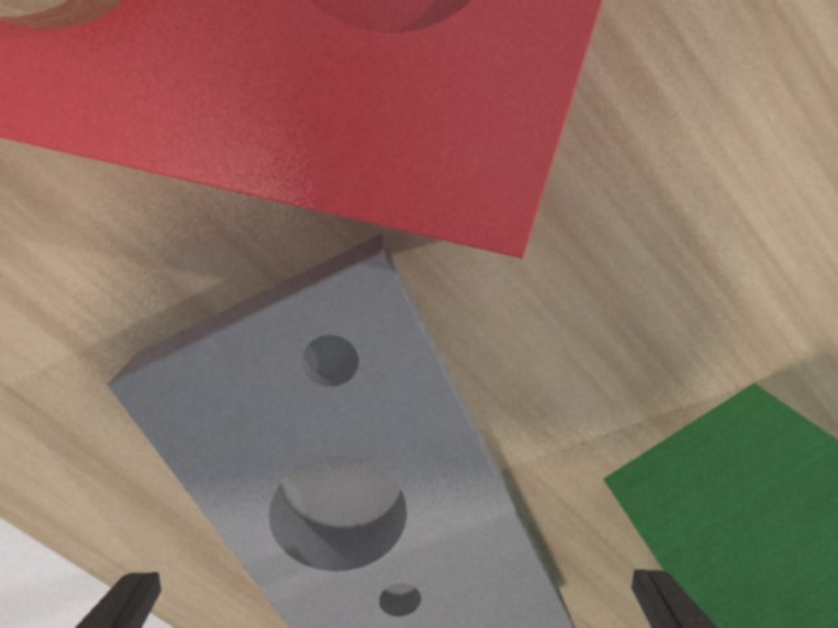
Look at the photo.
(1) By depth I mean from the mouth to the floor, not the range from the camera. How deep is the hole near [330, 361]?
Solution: 5 millimetres
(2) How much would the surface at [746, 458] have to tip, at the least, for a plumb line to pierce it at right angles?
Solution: 90 degrees
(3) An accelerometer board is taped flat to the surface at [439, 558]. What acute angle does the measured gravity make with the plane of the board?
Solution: 90 degrees
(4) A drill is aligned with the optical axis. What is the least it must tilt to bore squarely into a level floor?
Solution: 20 degrees
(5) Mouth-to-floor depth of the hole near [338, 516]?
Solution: 15 millimetres
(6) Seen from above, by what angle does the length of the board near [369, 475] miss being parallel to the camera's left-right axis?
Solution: 65 degrees
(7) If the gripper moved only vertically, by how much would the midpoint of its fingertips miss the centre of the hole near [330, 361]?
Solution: 31 millimetres
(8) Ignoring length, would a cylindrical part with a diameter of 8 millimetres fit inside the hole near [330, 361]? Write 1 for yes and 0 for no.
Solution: 1
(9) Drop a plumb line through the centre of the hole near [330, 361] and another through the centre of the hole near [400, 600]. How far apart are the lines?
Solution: 68 millimetres
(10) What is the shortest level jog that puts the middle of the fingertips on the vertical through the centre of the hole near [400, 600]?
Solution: 37 millimetres
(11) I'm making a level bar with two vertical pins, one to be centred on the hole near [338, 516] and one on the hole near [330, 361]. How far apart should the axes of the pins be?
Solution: 40 millimetres
